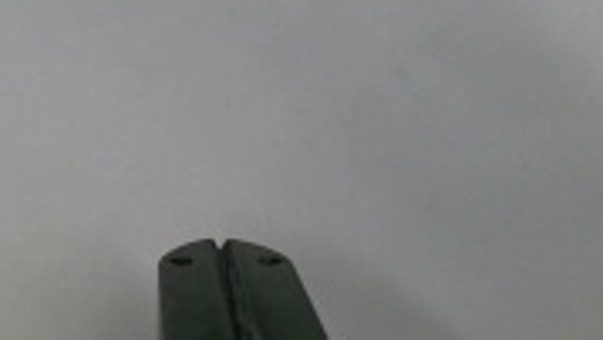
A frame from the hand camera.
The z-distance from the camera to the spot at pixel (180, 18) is 0.135 m.
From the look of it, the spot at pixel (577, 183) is 0.141 m from the camera.
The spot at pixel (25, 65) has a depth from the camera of 0.130 m.
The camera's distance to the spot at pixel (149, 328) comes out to 0.127 m.
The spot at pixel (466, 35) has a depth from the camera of 0.142 m.
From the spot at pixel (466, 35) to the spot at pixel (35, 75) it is 0.078 m.
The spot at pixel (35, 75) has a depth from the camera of 0.130 m.
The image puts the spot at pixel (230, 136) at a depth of 0.134 m.
